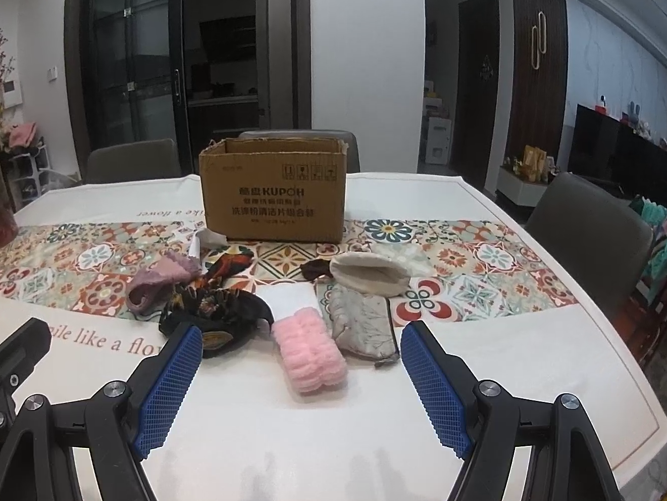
If a gripper carried one of them right in front of its camera, which would leave more of the scene visible, the fluffy pink towelling roll or the brown cardboard box @ [264, 187]?
=> the fluffy pink towelling roll
If a camera's view just spans the fluffy pink towelling roll, would the brown cardboard box @ [264, 187] at that same distance fit inside it too?
=> no
